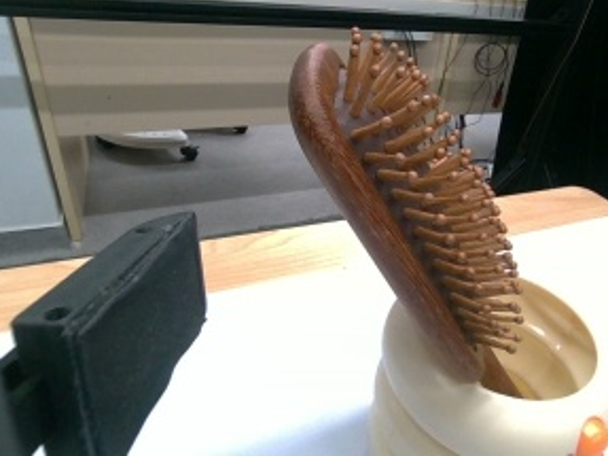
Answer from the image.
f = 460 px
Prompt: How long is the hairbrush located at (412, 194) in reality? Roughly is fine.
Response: 115 millimetres

